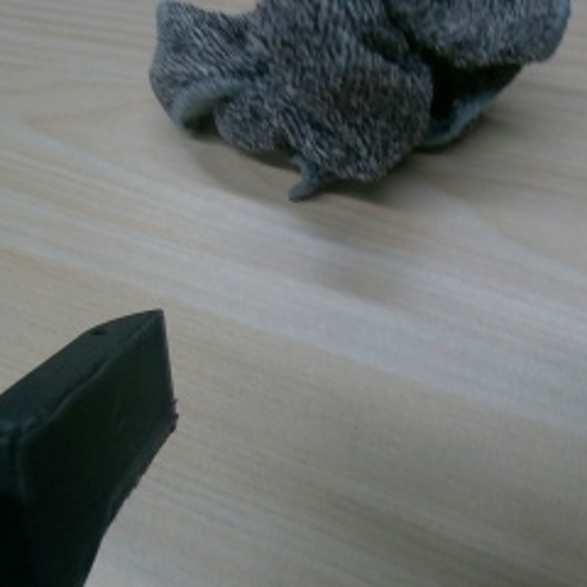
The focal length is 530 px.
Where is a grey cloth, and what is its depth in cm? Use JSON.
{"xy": [355, 74], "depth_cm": 12.8}
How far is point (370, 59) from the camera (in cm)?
12.6
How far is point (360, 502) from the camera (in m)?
0.128
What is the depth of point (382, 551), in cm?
12.3
